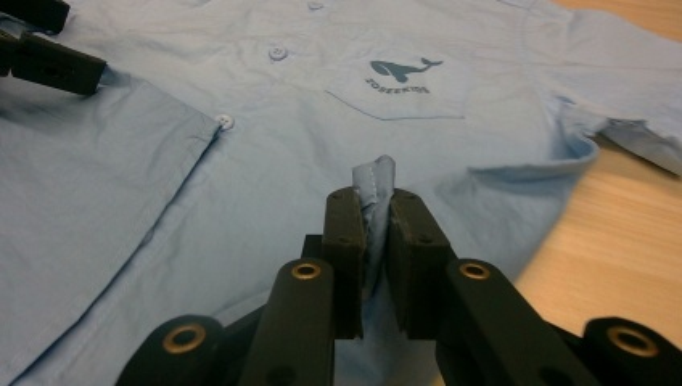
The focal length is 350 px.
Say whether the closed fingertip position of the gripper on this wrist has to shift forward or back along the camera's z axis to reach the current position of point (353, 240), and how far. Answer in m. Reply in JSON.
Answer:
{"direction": "back", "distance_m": 0.034}

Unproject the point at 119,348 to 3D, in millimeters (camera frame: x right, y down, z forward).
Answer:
(-80, 56, 125)

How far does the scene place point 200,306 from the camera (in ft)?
0.45

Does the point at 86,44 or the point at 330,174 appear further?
the point at 86,44

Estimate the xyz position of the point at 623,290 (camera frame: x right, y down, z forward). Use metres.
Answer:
(0.120, 0.041, 0.147)

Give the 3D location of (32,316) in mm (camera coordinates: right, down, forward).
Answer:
(-116, 47, 132)

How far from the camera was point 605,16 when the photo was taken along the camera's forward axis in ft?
0.96

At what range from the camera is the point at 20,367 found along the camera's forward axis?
0.396ft

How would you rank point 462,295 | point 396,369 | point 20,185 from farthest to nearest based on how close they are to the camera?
point 20,185 > point 396,369 > point 462,295

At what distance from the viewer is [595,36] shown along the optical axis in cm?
27.6

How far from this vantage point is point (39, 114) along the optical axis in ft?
0.66

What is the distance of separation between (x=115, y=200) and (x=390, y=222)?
0.14 meters

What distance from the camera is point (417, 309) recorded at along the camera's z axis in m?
0.08

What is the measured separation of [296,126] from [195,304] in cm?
10.9

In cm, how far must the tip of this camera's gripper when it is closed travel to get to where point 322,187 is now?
6.5

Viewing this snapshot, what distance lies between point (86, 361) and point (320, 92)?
175mm

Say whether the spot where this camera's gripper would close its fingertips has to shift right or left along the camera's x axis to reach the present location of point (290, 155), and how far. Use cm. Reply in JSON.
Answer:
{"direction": "left", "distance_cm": 3.5}

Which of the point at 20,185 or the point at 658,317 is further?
the point at 20,185

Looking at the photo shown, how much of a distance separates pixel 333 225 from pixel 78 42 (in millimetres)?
273

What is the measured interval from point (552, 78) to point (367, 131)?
145 mm

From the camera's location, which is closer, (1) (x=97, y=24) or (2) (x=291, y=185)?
(2) (x=291, y=185)

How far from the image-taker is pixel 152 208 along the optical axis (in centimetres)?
16.3

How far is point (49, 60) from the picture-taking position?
19.0cm

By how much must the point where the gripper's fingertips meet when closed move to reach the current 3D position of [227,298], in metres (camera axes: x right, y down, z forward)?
(-0.053, 0.035, 0.026)

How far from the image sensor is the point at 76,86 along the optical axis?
0.20 meters

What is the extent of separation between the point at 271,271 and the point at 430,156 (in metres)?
0.10

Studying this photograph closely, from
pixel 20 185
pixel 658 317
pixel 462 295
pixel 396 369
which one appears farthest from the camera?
pixel 20 185
